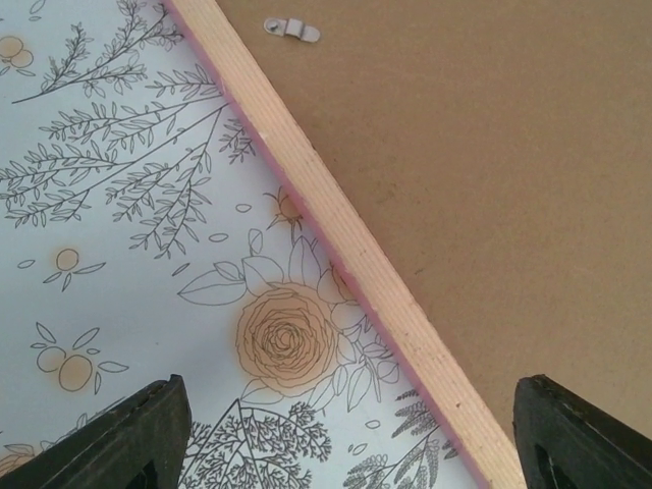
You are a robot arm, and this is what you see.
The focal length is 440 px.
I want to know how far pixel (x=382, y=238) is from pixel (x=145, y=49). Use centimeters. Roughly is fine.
13

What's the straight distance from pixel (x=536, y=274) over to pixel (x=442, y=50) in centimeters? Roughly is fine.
11

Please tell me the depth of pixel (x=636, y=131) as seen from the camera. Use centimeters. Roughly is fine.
20

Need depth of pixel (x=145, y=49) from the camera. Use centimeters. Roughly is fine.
19

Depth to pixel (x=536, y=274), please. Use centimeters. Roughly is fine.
18

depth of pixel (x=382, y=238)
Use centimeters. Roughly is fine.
17

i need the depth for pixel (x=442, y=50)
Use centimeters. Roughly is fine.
19

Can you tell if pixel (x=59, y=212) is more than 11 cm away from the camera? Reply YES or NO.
YES.

